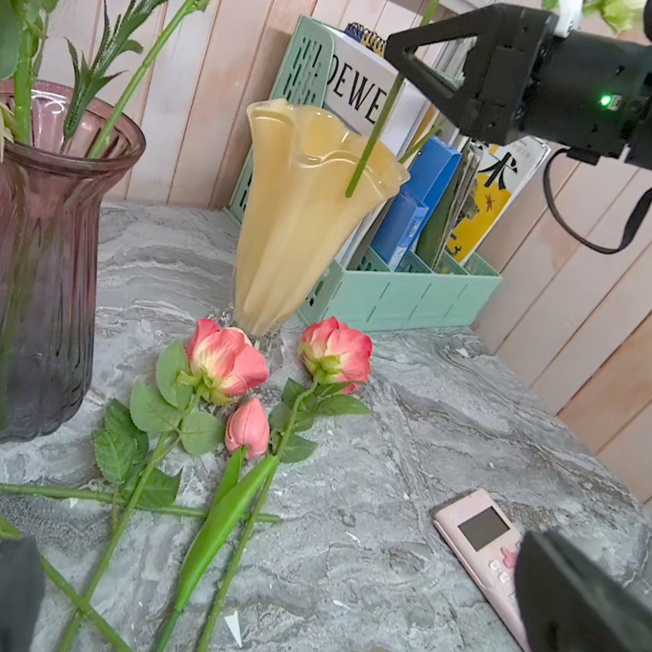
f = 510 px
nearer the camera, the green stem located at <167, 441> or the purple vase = purple vase
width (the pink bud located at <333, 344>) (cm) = 7.6
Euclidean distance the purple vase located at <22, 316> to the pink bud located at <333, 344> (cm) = 29.3
